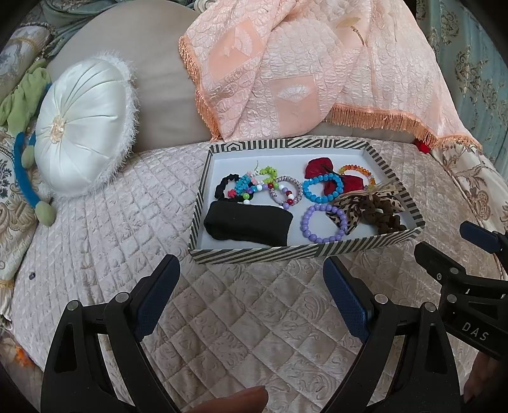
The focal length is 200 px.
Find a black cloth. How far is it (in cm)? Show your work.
Position in the image: (262, 224)
Edge pixels: (205, 218), (288, 228)
Span in pixels = √((288 − 205)² + (228 − 218)²) = 84 px
Physical span ≈ 10.5 cm
Distance = focal length × physical span ÷ span in pixels = 200 × 10.5 ÷ 84 = 25.0 cm
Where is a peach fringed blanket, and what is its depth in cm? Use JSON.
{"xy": [272, 68], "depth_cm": 34.7}
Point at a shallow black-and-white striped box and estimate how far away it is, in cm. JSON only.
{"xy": [223, 251], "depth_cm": 20.8}
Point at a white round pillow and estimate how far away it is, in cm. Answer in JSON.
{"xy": [103, 99], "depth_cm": 28.3}
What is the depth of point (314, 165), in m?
0.326
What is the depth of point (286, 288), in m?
0.207
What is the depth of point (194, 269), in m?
0.230
